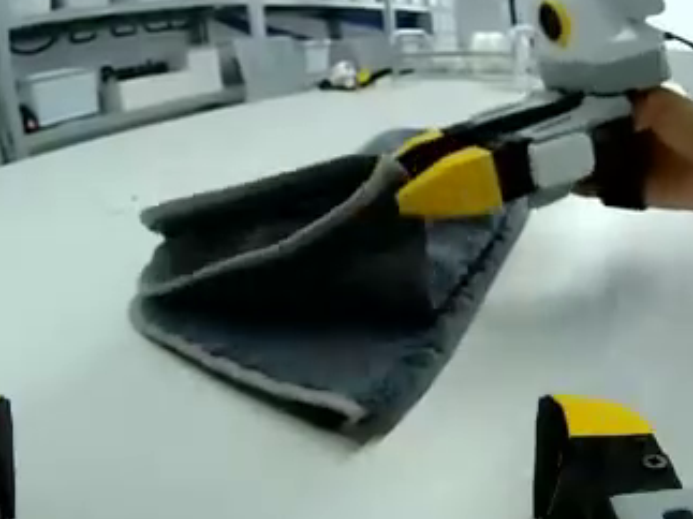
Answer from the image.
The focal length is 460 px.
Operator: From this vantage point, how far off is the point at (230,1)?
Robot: About 88.0 inches.
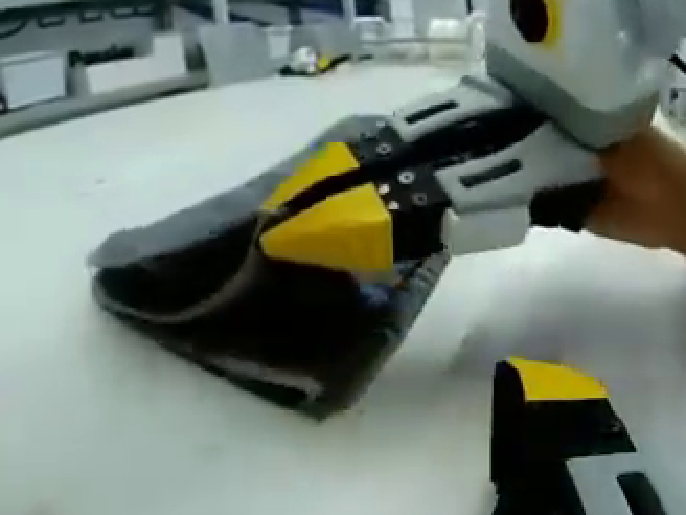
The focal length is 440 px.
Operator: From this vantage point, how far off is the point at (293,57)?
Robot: About 53.2 inches.
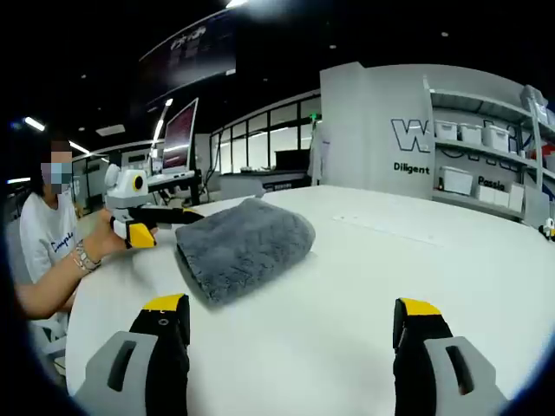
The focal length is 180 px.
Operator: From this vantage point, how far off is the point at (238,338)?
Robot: About 5.1 inches.
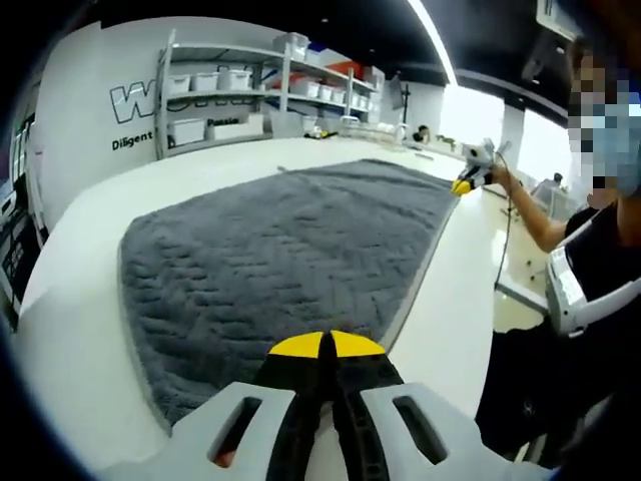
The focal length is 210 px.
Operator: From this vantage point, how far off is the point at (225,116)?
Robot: About 90.0 inches.
